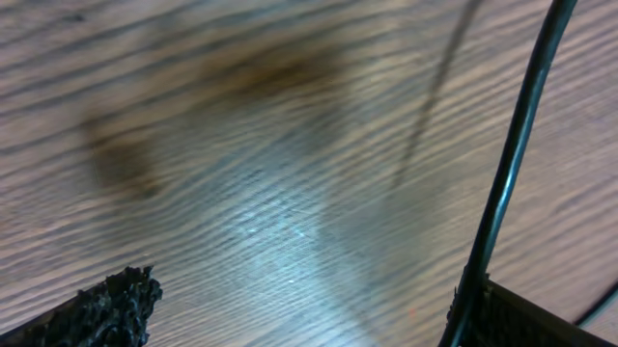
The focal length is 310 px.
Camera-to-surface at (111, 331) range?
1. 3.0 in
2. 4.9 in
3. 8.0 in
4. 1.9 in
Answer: 1.
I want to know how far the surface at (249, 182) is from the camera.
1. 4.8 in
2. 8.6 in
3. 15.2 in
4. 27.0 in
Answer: 1.
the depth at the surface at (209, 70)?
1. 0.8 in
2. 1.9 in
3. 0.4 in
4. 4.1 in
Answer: 4.
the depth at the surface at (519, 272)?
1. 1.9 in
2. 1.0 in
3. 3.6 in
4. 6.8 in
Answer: 4.
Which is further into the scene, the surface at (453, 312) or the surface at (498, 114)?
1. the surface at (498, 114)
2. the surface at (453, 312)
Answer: 1.
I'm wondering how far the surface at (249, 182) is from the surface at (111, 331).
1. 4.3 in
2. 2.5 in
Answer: 2.
